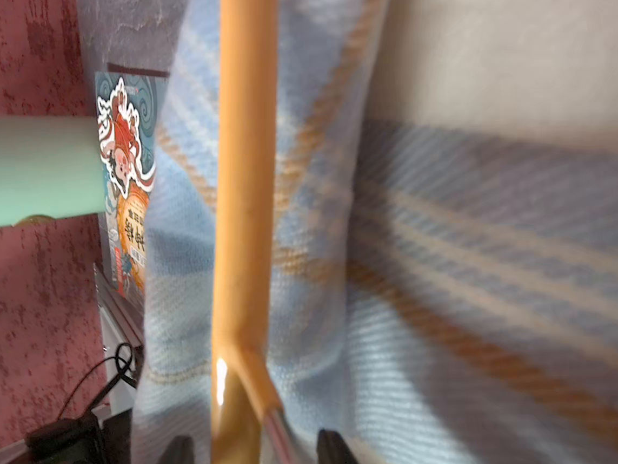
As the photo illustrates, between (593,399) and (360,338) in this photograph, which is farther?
(360,338)

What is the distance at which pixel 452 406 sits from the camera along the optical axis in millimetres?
103

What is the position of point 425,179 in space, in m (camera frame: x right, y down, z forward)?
(0.027, -0.011, 0.093)

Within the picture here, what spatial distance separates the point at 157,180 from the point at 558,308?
0.352 feet

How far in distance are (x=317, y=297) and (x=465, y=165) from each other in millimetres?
51

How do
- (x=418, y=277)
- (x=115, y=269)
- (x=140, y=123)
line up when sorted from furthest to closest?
(x=115, y=269)
(x=140, y=123)
(x=418, y=277)

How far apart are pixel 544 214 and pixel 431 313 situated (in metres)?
0.035

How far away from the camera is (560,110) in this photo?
71 mm

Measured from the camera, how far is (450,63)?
7.9cm

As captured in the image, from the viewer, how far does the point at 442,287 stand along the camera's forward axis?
99mm

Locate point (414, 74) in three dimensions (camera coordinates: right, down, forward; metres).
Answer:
(0.022, -0.031, 0.084)

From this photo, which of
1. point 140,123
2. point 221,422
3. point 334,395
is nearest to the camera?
point 221,422

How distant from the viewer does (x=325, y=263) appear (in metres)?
0.108

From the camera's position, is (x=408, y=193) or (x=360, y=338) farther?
(x=360, y=338)

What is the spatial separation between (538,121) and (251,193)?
5.4 cm

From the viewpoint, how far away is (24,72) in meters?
0.422

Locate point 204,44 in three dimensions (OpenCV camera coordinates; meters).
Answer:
(-0.027, -0.044, 0.089)

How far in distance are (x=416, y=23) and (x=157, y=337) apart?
0.124 meters

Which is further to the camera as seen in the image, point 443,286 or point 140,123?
point 140,123

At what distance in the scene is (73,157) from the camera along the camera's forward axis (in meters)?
0.351

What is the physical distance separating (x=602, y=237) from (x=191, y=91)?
0.093 m

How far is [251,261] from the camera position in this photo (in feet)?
0.258

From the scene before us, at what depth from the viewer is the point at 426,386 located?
10.7 cm
